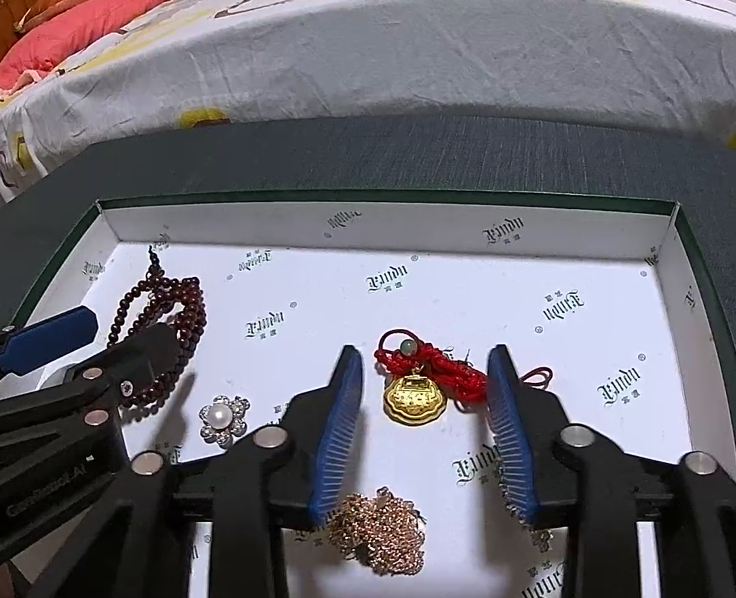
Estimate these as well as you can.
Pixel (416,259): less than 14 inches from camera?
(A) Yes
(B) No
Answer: A
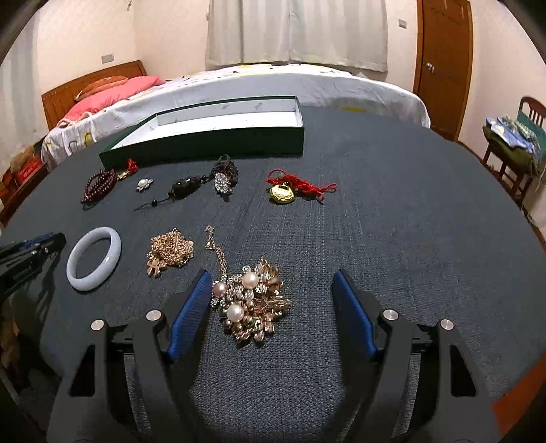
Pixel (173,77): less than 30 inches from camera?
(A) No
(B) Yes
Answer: A
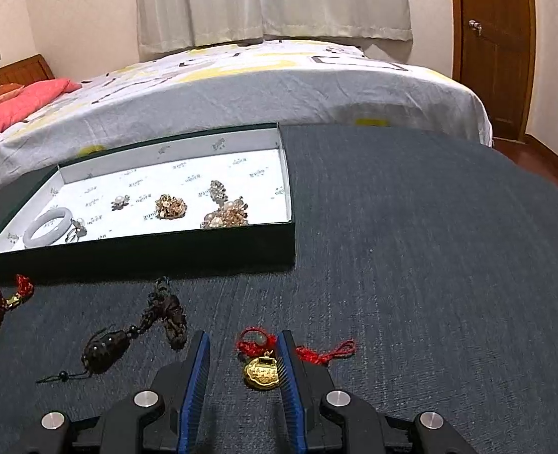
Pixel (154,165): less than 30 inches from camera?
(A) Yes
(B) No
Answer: A
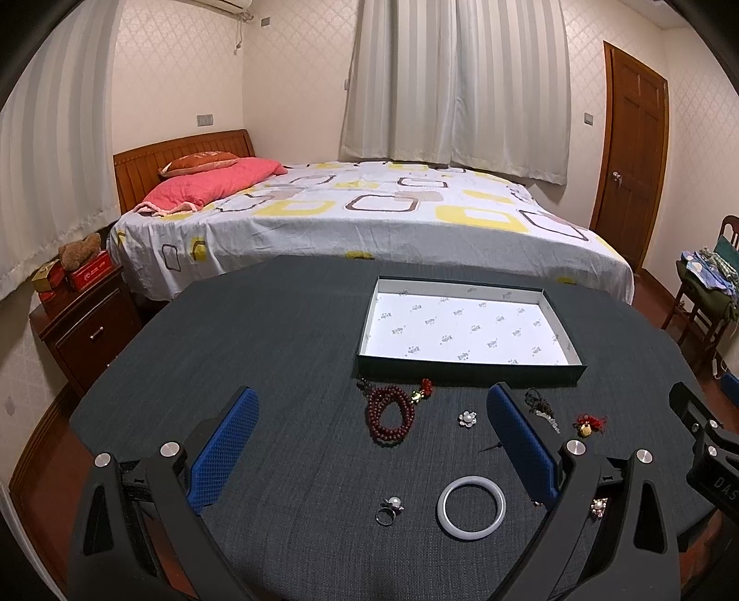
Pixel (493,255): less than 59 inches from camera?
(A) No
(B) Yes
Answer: B
